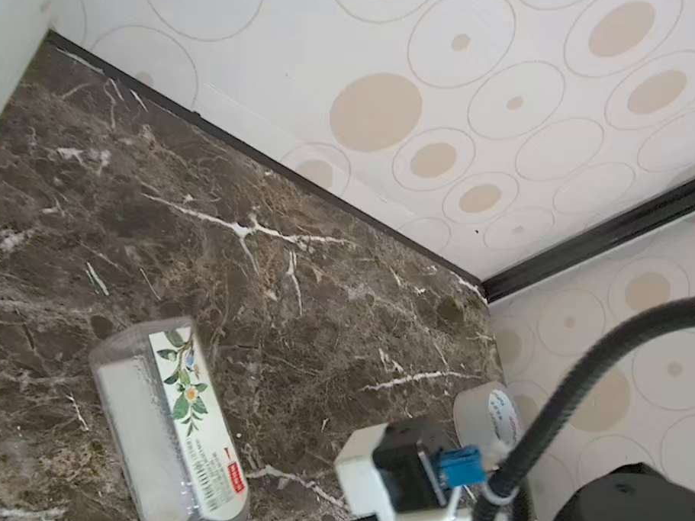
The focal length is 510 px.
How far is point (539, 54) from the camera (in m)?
0.53
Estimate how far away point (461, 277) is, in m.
0.81
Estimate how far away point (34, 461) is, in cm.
31.0
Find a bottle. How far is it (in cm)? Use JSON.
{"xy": [154, 378], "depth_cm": 30.9}
